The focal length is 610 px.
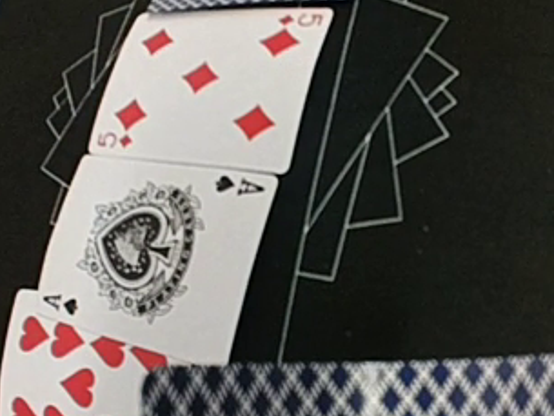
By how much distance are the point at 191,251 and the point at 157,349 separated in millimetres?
33

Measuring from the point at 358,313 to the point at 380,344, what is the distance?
0.011 meters

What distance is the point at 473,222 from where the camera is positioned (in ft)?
0.531

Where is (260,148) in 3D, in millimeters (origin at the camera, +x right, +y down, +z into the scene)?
(-5, -19, 195)

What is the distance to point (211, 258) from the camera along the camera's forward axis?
0.189 meters

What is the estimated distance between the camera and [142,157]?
0.214 meters

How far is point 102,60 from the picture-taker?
0.240 meters

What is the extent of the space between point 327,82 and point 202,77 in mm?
47

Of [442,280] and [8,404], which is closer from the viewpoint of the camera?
[442,280]

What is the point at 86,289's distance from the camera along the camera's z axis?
20.5cm

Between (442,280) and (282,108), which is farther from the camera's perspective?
(282,108)

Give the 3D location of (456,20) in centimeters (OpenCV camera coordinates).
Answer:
(5.5, -6.1, 18.3)

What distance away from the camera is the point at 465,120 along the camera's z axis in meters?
0.172

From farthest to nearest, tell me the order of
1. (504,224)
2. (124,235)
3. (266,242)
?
(124,235)
(266,242)
(504,224)

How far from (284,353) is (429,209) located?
0.058 meters

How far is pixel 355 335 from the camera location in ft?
0.543

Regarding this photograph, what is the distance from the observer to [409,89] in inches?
7.17

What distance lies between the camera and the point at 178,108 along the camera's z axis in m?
0.213

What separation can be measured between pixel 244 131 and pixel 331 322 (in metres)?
0.069

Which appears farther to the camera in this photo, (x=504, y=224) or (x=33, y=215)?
(x=33, y=215)

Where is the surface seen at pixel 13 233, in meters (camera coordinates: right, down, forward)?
(-0.106, 0.008, 0.232)

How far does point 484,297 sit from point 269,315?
62 mm

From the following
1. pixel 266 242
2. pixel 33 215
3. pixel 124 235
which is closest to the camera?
pixel 266 242
